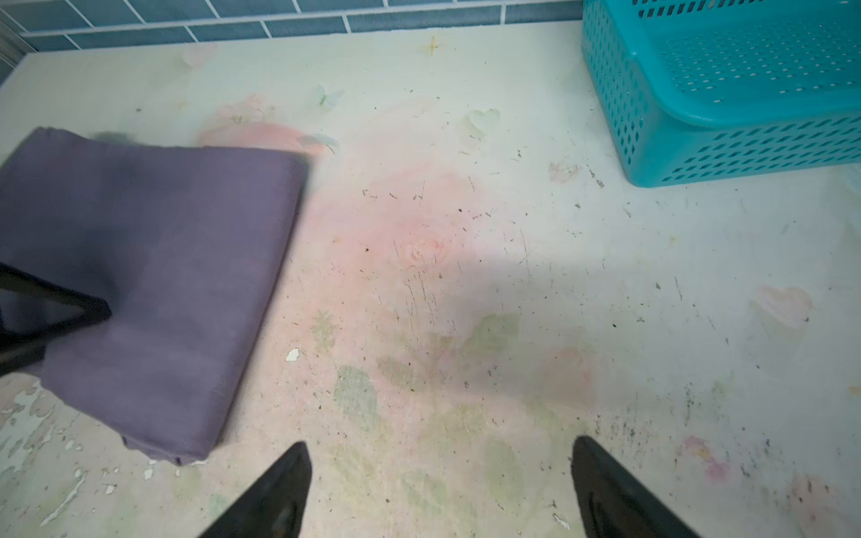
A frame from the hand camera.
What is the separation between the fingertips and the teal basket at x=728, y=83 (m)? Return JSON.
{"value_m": 0.441}
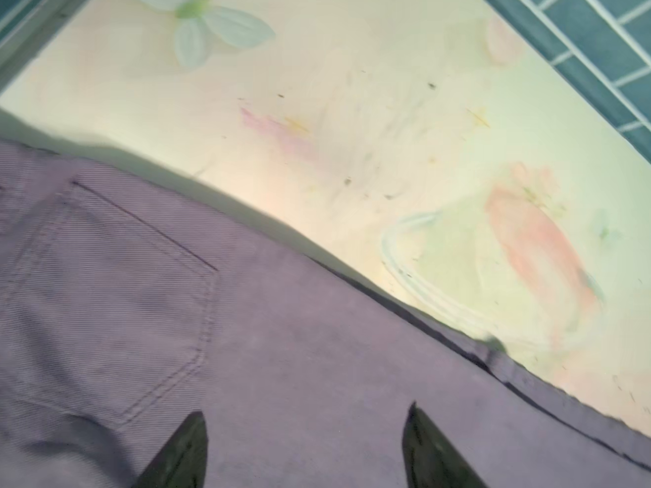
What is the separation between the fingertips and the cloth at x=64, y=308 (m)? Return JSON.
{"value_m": 0.216}
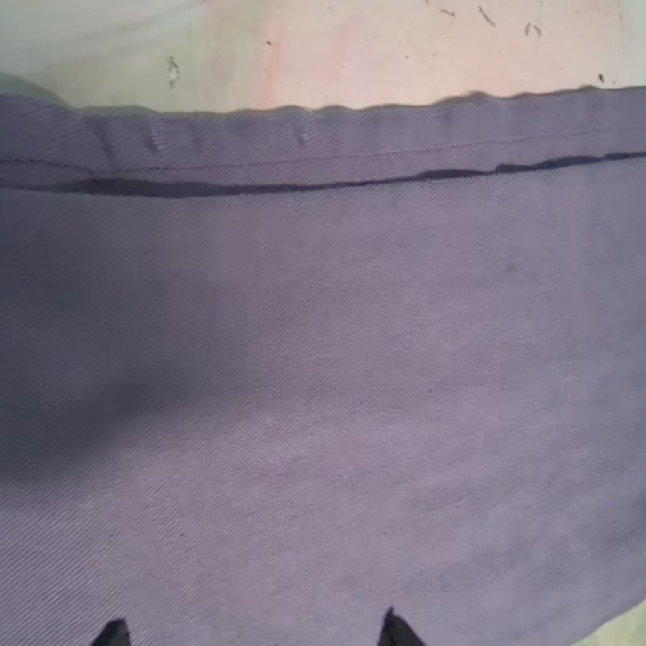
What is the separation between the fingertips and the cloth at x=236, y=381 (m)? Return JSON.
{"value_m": 0.077}
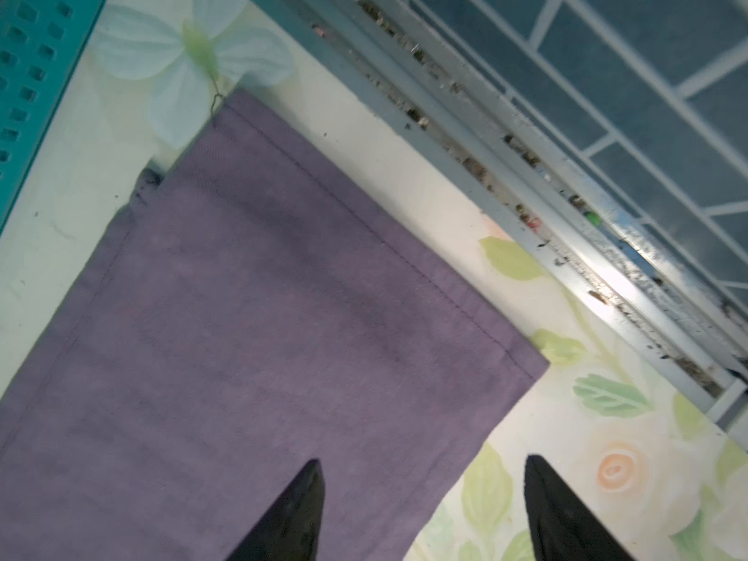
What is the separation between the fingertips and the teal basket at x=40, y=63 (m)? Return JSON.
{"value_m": 0.256}
